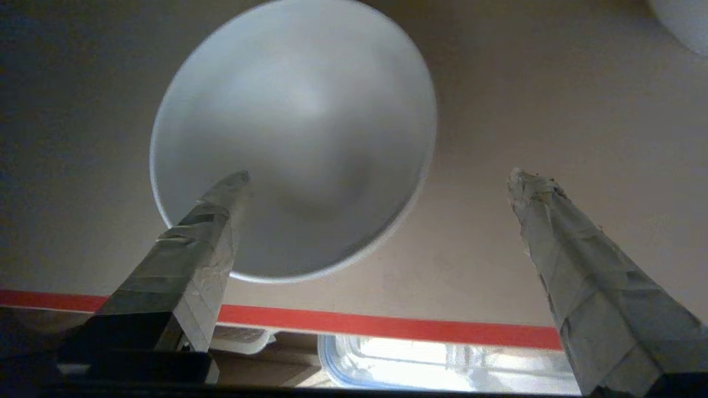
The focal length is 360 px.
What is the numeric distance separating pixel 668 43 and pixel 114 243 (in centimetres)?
32.1

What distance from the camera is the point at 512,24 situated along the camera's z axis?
0.636 ft

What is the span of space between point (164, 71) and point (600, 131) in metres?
0.26

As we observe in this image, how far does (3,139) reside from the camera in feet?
0.84

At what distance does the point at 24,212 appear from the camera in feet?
0.78

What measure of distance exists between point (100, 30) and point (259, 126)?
0.18m

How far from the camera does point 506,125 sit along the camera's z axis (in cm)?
18.2

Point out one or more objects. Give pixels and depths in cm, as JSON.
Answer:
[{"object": "dish", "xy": [293, 139], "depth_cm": 18.8}]

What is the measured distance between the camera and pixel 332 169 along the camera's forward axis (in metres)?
0.19

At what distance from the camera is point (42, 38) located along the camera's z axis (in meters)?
0.27

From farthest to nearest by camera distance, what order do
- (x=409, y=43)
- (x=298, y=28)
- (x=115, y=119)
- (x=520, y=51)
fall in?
(x=115, y=119) → (x=520, y=51) → (x=298, y=28) → (x=409, y=43)

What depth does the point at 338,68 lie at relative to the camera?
17.3cm

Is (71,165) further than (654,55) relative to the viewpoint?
Yes

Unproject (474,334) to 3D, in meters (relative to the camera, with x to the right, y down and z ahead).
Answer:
(0.054, 0.060, 0.159)

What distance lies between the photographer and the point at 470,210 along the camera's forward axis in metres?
0.17

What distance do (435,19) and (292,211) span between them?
138 millimetres

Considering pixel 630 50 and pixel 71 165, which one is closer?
pixel 630 50

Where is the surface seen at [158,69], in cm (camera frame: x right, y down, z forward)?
(-13.2, -8.8, 23.7)
